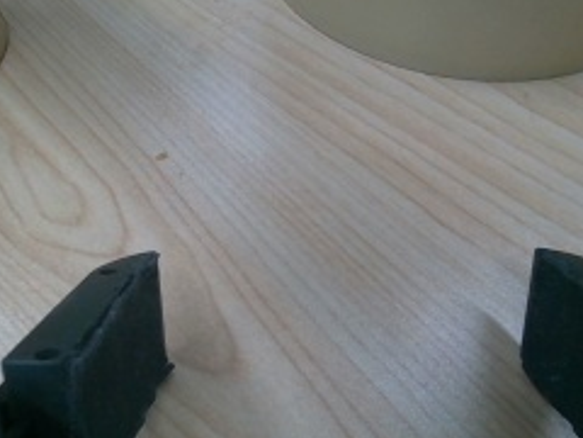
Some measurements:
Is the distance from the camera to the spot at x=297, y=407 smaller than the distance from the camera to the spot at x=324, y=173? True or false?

true

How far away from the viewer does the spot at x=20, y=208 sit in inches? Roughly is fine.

around 5in

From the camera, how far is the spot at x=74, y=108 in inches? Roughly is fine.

around 6in

